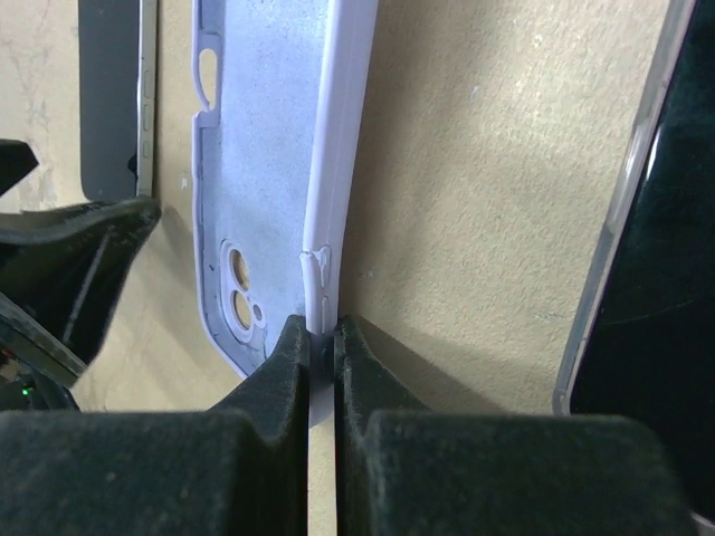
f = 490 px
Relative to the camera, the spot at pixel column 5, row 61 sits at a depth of 37.1 cm.
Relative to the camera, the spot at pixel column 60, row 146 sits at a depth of 30.7 cm.
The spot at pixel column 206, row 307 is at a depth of 19.0 cm.
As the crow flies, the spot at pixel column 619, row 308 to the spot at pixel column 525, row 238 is 2.7 cm.
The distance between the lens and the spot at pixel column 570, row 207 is 10.5 cm.
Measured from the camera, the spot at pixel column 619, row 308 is 9.2 cm away.
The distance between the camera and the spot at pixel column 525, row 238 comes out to 11.2 cm.
